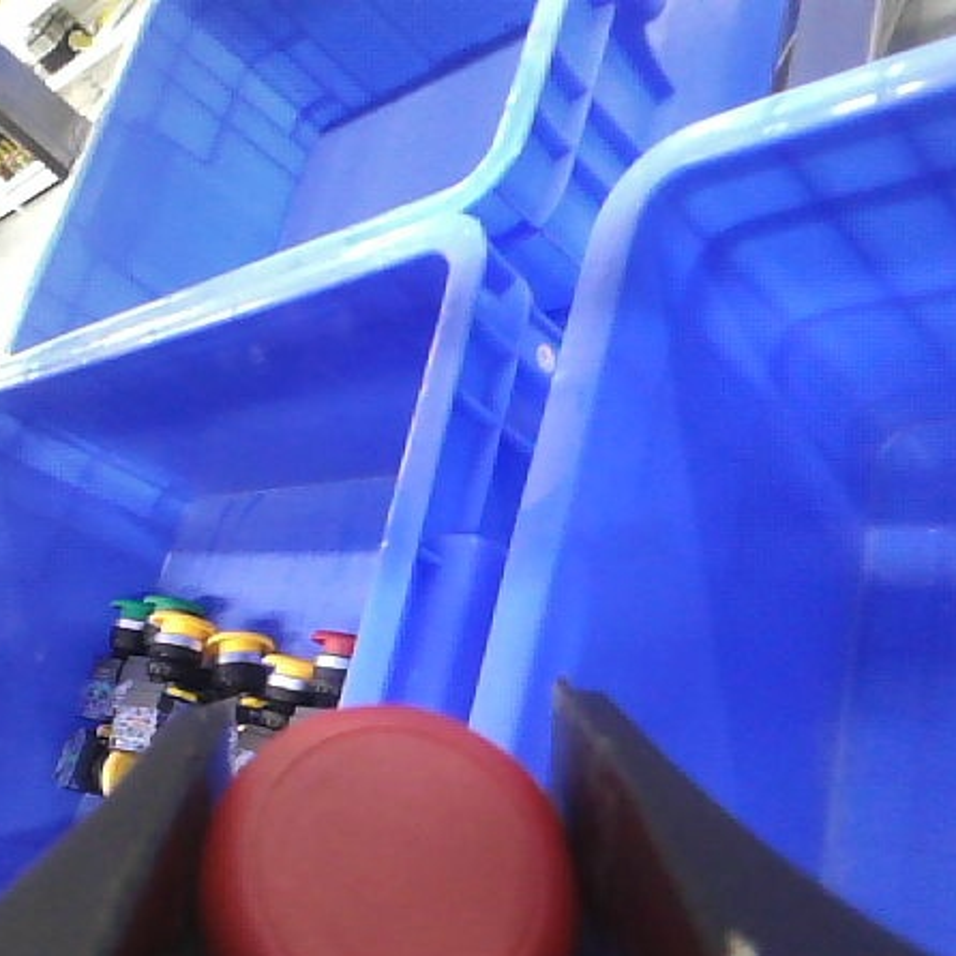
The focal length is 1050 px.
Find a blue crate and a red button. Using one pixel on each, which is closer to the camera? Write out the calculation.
Blue crate: pixel (789, 541), depth ≈ 35.2 cm
Red button: pixel (389, 888), depth ≈ 9.8 cm
Compare the depths: 9.8 < 35.2
Closer to the camera: red button
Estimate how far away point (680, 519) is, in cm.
30.9
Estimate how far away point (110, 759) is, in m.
0.604
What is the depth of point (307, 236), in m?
0.779
